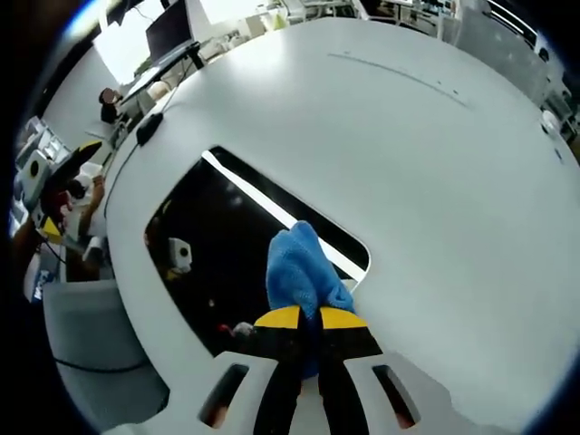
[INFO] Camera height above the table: 145 millimetres
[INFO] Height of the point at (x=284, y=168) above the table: 0 millimetres
